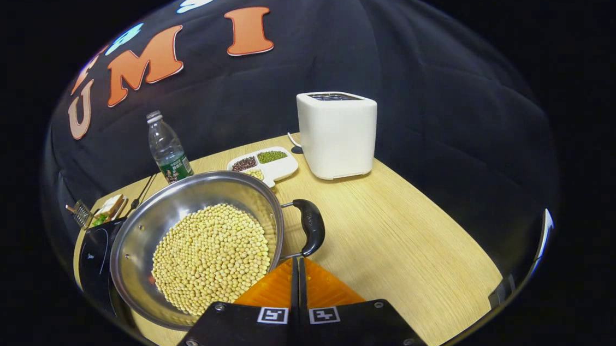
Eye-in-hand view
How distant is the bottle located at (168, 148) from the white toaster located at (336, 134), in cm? 28.2
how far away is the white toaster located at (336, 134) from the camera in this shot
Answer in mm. 259
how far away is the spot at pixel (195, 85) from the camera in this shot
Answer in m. 0.427
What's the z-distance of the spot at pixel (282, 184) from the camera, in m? 0.326
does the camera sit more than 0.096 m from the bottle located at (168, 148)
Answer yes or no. Yes
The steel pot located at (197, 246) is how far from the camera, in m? 0.185
